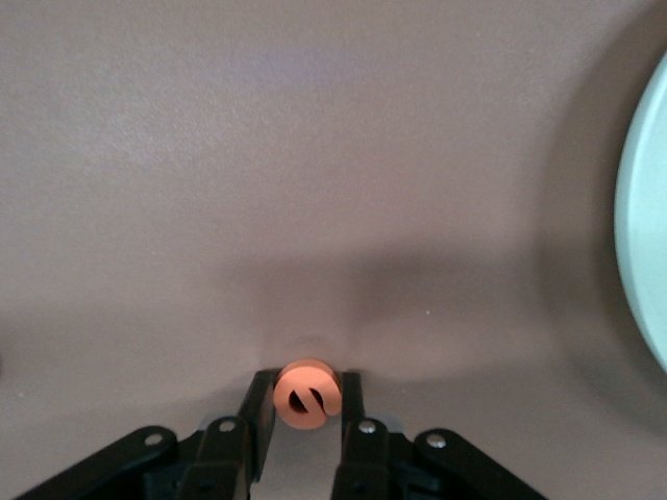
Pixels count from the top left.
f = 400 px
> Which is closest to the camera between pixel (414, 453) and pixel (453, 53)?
pixel (414, 453)
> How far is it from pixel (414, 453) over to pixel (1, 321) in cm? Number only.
16.0
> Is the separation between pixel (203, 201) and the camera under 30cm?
Yes
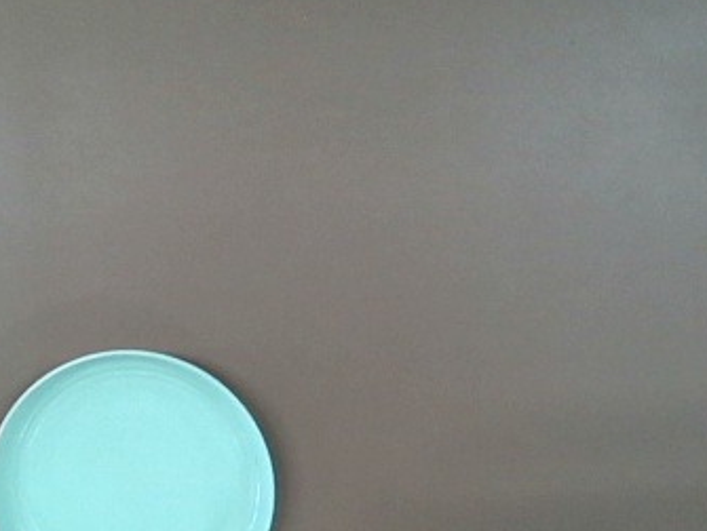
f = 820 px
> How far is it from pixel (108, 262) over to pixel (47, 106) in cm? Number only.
11.3
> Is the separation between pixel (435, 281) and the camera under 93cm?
Yes
